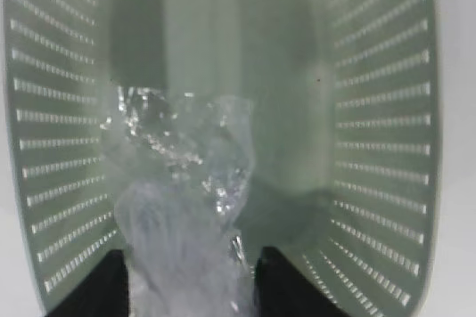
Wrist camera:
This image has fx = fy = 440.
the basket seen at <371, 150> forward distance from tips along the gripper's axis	91 millimeters
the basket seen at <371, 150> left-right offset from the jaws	88 millimeters right
